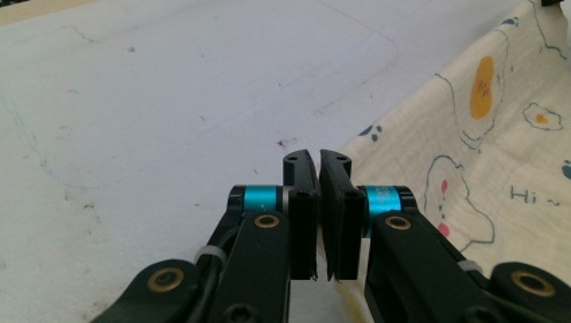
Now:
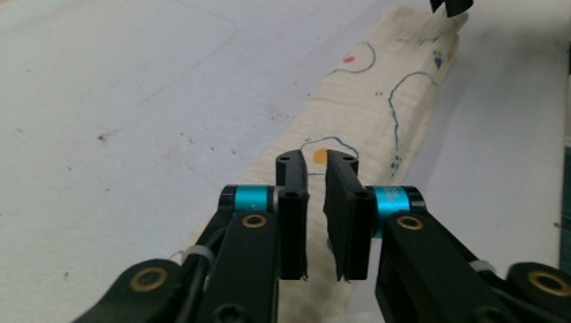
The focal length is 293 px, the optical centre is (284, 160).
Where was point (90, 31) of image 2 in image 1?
[251, 25]
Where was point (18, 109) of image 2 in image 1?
[196, 95]
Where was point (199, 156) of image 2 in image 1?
hidden
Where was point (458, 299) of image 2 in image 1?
on the gripper
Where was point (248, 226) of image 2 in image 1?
on the gripper
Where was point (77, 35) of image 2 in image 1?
[239, 27]
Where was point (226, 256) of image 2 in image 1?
on the gripper
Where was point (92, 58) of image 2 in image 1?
[257, 54]
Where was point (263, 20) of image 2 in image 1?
[419, 46]
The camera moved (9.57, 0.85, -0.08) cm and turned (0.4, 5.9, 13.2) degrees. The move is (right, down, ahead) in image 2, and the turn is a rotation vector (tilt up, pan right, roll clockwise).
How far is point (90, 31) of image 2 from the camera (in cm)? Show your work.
In image 1: (251, 25)
Lens distortion: small
Without the rotation = (251, 25) rotated by (-0.4, -5.9, -13.2) degrees = (190, 39)
Disparity in x = 190 - 90 = 100 px
Pixels from centre = 190 - 284 = -94 px
Depth = (focal length * move right - pixels from centre * move ahead) / disparity = (293 * 9.57 - (-94) * (-0.08)) / 100 = (2804.01 - 7.52) / 100 = 2796.49 / 100 = 28.0 cm
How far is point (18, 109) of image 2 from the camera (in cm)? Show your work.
In image 1: (196, 95)
Lens distortion: small
Without the rotation = (196, 95) rotated by (-0.4, -5.9, -13.2) degrees = (149, 121)
Disparity in x = 149 - 18 = 131 px
Pixels from centre = 149 - 284 = -135 px
Depth = (focal length * move right - pixels from centre * move ahead) / disparity = (293 * 9.57 - (-135) * (-0.08)) / 131 = (2804.01 - 10.8) / 131 = 2793.21 / 131 = 21.3 cm
